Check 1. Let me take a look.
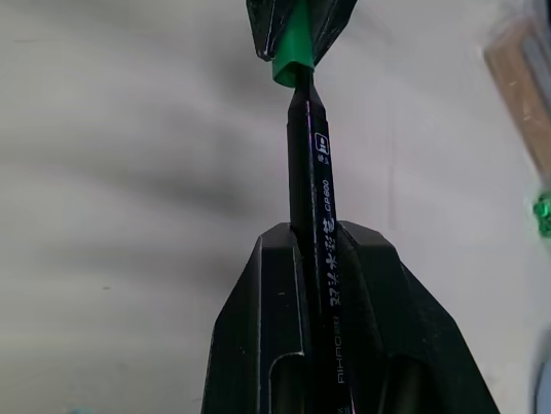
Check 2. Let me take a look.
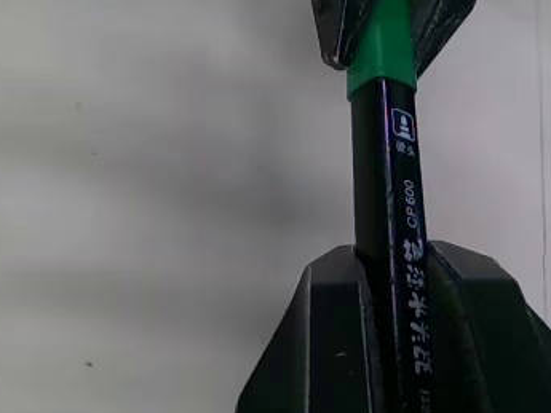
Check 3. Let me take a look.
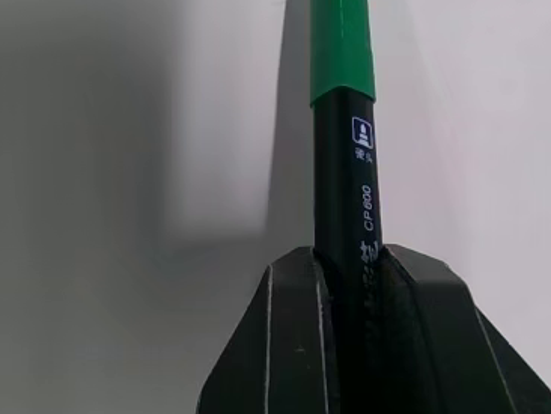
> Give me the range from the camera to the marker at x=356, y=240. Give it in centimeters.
9.1 cm
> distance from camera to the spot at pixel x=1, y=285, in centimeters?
10.4 cm
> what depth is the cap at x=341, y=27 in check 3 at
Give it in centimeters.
10.8 cm
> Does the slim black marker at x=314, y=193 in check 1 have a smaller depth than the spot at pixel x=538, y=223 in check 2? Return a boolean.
true
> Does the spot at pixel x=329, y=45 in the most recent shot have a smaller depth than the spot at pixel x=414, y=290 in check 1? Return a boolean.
false
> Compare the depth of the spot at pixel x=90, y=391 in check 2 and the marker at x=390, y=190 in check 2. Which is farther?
the spot at pixel x=90, y=391 in check 2
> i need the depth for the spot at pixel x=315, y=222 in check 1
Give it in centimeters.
9.0 cm
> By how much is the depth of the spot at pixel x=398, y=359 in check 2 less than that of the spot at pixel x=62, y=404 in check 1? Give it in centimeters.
6.0 cm
